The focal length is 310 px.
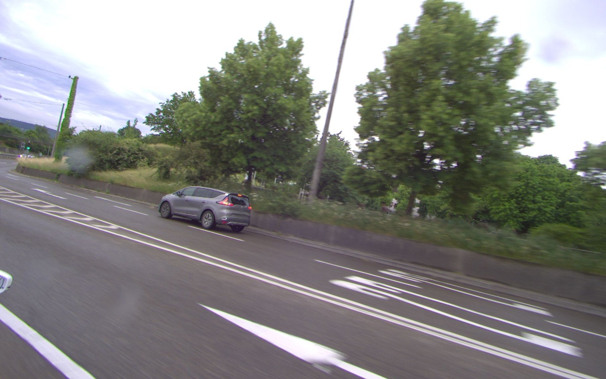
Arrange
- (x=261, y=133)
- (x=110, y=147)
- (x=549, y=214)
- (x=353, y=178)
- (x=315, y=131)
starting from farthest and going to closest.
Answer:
(x=549, y=214)
(x=110, y=147)
(x=315, y=131)
(x=261, y=133)
(x=353, y=178)

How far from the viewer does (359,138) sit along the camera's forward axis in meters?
14.2

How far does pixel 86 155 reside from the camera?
26384 millimetres

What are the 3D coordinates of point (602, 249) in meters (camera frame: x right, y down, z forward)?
(9.10, 1.52, 9.51)

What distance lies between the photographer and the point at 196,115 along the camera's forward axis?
1590cm

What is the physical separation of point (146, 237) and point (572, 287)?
12.0 meters

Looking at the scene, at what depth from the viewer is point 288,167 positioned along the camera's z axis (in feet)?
57.3

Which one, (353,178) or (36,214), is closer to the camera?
(36,214)

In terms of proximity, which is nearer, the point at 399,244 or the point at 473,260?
the point at 473,260

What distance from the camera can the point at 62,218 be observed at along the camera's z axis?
8956 millimetres

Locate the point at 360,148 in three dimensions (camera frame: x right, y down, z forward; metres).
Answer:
(2.61, -2.22, 14.49)

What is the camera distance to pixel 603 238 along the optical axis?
9336mm

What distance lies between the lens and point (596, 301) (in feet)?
28.5

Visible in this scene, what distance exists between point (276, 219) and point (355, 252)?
15.0 ft

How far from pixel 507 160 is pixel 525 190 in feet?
192

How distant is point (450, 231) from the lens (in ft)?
37.1

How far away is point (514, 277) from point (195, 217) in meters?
11.7

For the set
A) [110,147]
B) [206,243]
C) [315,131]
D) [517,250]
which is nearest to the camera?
[206,243]

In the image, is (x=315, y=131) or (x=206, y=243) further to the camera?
(x=315, y=131)

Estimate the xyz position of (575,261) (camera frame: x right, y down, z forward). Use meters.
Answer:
(8.14, 1.82, 9.34)

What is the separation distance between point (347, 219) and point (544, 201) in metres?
58.6

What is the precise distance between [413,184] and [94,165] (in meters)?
27.4

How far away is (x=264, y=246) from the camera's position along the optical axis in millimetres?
10315
